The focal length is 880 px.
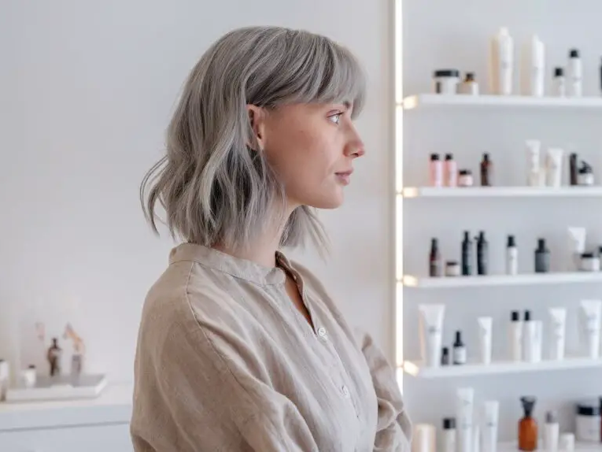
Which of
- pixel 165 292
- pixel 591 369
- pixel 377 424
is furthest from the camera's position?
pixel 591 369

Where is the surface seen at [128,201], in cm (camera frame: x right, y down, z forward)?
(-49, -7, 250)

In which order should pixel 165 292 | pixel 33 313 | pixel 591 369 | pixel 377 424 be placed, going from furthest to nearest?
1. pixel 591 369
2. pixel 33 313
3. pixel 377 424
4. pixel 165 292

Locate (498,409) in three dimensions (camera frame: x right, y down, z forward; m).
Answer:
(0.62, 0.58, 2.76)

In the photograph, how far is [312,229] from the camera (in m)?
1.39

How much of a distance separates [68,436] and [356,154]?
1312 mm

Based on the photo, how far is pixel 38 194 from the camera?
245 centimetres

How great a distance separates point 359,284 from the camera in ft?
8.72

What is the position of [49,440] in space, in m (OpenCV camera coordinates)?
(-0.61, 0.52, 2.17)

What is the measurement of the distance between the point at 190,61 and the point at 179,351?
1.64 m

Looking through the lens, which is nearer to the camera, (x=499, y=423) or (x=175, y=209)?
(x=175, y=209)

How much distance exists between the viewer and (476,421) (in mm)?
2731

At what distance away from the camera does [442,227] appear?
271 cm

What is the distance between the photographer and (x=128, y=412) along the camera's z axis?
223 centimetres

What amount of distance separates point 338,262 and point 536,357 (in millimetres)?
664

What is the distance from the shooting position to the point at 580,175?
2668 millimetres

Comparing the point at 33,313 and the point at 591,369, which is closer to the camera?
the point at 33,313

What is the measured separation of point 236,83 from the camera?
1.13 m

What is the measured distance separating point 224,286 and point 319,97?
0.28m

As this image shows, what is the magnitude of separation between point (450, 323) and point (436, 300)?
0.09m

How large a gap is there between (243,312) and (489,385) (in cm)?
187

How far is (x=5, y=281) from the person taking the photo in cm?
243

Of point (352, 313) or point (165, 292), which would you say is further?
point (352, 313)
